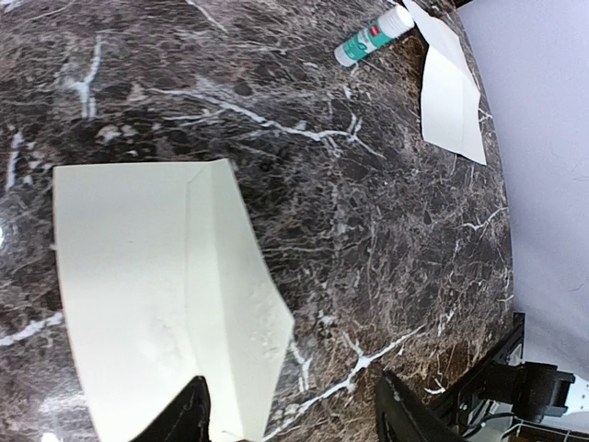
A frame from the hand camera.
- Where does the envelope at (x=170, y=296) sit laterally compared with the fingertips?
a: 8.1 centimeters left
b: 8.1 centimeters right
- a
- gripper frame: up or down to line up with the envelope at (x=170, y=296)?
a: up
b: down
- b
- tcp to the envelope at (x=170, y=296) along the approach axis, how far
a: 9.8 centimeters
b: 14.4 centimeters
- a
